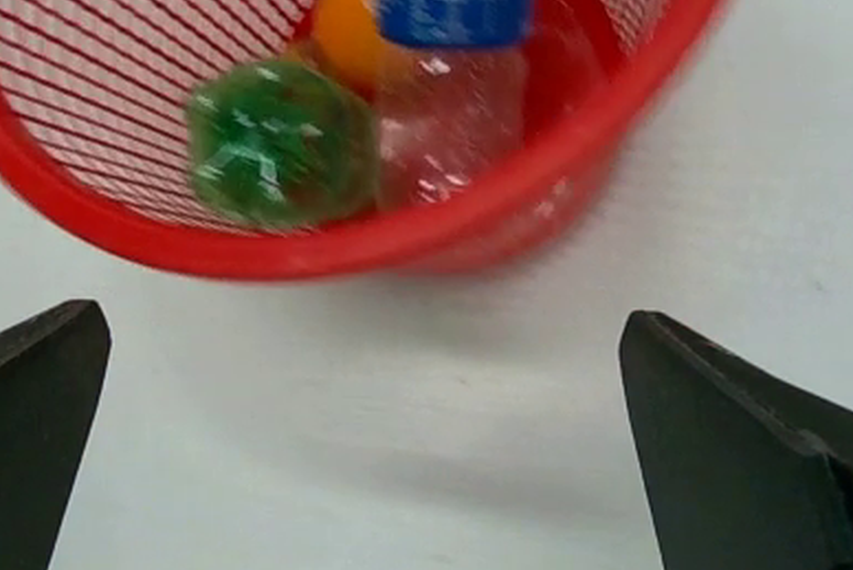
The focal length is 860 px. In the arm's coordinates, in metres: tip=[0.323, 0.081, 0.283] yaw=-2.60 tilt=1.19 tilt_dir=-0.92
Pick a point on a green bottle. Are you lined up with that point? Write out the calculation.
Green bottle: at (282, 141)
Where the gripper would land if it went straight down: (540, 428)
Error right in the image ~ -0.069 m
Error up in the image ~ 0.091 m
Image right, in the arm's axes = (cos(yaw), sin(yaw)) = (cos(-2.60), sin(-2.60)) = (-0.857, -0.516)
Image up, in the arm's axes = (-sin(yaw), cos(yaw)) = (0.516, -0.857)
Move = error right * image right + error up * image up = -0.069 * (-0.857, -0.516) + 0.091 * (0.516, -0.857) = (0.106, -0.042) m
Target = tip + move = (0.323, 0.081) + (0.106, -0.042) = (0.429, 0.039) m
Distance to move = sqrt(0.106**2 + (-0.042)**2) = 0.114 m
Lined up (within 0.02 m)? 0.114 >= 0.02, so no
